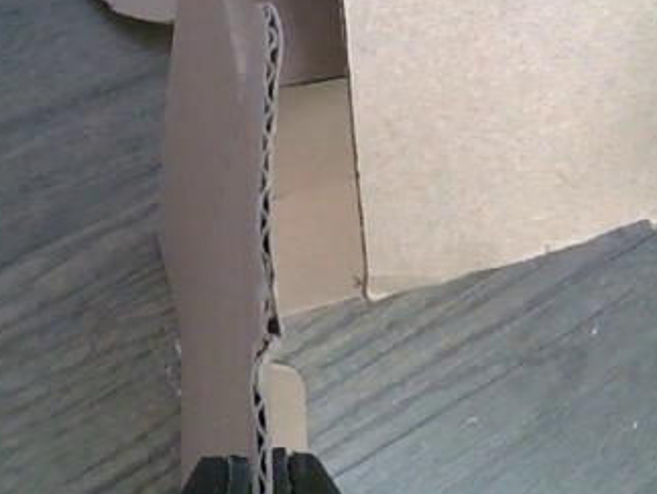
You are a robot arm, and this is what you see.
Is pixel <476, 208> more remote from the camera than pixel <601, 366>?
Nope.
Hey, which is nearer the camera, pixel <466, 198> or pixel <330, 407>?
Going with pixel <466, 198>.
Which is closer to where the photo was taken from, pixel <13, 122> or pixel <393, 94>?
Pixel <393, 94> is closest.
